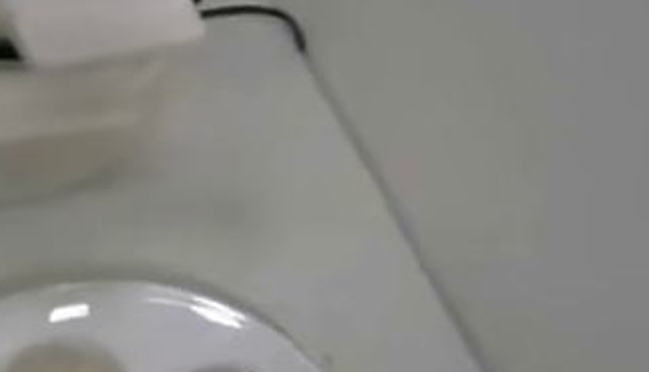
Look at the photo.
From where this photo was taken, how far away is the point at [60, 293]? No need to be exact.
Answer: 14 in
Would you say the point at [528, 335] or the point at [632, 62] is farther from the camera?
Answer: the point at [528, 335]
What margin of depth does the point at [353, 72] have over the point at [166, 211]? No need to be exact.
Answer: 5 in
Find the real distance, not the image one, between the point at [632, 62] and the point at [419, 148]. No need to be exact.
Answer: 7 in
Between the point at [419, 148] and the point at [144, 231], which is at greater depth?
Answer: the point at [419, 148]
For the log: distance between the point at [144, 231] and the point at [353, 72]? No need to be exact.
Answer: 9 in
